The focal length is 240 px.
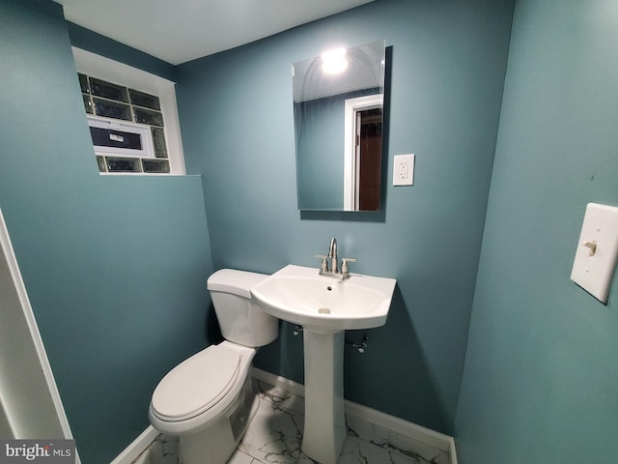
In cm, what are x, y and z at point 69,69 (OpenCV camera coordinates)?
(-95, -64, 93)

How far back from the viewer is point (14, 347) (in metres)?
0.28

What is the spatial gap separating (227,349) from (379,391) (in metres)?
0.86

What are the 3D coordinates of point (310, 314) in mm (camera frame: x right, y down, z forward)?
(5, 284, 810)

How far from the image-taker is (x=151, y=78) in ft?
4.33

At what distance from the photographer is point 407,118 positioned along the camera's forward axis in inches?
37.7

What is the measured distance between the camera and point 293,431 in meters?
1.32

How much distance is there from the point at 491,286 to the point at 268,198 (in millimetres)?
1047

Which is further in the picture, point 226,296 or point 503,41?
point 226,296

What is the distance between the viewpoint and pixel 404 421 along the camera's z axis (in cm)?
124

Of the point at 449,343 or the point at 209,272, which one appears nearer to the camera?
the point at 449,343

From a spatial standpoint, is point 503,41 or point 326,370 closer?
point 503,41

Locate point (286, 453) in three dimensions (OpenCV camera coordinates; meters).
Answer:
(-0.12, 1.13, 1.20)

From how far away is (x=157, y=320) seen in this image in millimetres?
1307

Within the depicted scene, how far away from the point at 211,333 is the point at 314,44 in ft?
5.90

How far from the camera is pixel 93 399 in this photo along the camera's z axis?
1.05 meters

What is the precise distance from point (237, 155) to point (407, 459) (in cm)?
179

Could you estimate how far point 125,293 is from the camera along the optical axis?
3.76 feet

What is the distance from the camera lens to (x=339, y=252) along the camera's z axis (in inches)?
47.0

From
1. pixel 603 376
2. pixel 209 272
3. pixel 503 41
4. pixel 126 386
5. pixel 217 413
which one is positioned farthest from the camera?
pixel 209 272

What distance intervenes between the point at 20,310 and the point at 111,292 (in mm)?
1006

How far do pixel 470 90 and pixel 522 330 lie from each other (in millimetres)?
803

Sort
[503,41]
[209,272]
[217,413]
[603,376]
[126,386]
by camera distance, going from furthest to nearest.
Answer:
[209,272] > [126,386] > [217,413] > [503,41] > [603,376]
